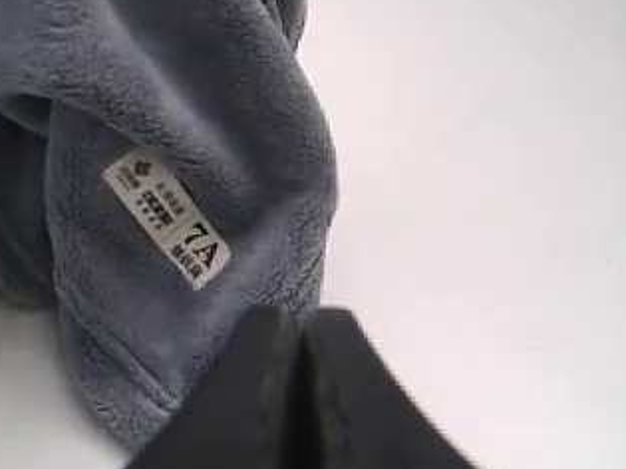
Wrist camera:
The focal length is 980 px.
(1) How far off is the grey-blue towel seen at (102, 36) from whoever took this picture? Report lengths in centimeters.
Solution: 28.9 cm.
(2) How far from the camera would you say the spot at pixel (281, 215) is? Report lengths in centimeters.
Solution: About 33.6 cm.
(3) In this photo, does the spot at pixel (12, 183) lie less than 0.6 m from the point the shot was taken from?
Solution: Yes.
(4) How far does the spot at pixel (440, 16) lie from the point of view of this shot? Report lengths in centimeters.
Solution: It's roughly 58.3 cm from the lens.
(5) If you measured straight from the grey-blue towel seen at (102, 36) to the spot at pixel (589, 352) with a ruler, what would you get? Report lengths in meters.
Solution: Straight line: 0.204 m.
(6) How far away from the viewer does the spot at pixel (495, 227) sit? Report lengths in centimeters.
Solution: 41.8 cm or so.
